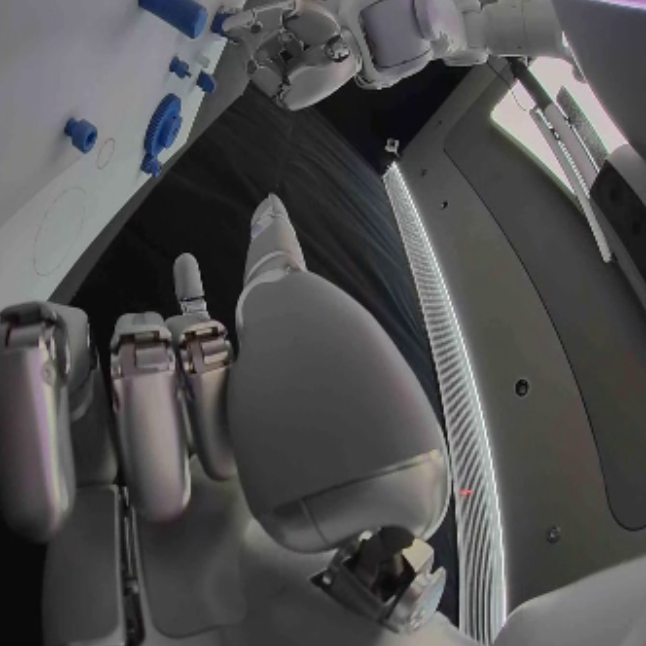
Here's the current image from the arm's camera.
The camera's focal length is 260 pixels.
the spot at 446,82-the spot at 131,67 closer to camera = spot at 131,67
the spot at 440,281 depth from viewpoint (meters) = 1.98
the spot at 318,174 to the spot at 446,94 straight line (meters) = 2.31
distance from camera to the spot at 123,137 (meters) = 0.15
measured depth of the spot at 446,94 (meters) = 2.63
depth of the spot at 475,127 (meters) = 2.19
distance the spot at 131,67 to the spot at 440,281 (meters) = 2.15
